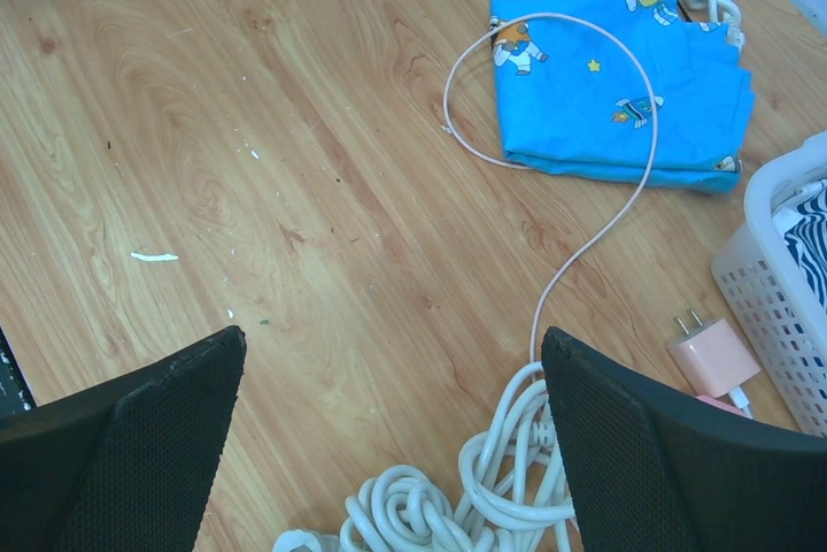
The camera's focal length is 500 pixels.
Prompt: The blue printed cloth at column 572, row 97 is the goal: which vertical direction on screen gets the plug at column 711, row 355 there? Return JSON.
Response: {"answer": "up"}

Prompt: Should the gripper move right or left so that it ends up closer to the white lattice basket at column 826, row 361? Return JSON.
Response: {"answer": "right"}

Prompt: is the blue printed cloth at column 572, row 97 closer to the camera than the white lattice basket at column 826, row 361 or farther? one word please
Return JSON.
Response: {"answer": "farther"}

